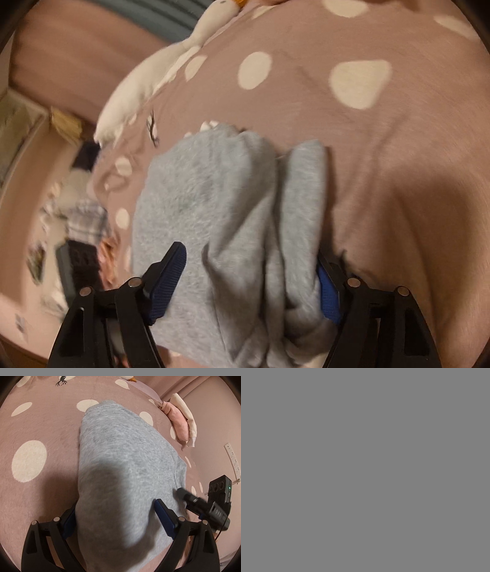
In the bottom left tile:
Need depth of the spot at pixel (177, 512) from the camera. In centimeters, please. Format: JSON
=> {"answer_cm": 14.3}
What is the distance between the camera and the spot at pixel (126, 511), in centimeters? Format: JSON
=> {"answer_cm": 7.0}
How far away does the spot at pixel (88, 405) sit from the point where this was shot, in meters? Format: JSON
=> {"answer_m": 0.178}
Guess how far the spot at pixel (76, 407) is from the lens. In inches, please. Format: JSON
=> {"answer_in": 6.3}
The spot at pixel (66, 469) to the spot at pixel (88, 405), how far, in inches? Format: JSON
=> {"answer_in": 7.4}
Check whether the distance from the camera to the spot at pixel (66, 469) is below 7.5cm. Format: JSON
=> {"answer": false}
